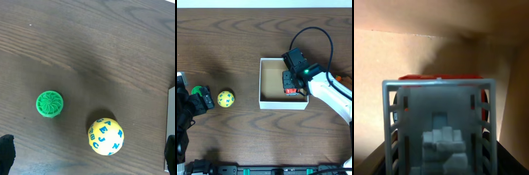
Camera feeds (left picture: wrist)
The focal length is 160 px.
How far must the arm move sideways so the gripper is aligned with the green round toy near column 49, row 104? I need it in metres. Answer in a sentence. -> The lateral offset of the green round toy near column 49, row 104 from the gripper fingertips is 0.073 m left.
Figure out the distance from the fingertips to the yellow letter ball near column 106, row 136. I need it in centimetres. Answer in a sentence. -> The yellow letter ball near column 106, row 136 lies roughly 17.7 cm from the fingertips.
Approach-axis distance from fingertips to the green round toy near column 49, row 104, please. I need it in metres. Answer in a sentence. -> For the fingertips to be even with the green round toy near column 49, row 104, the arm must advance 0.188 m.
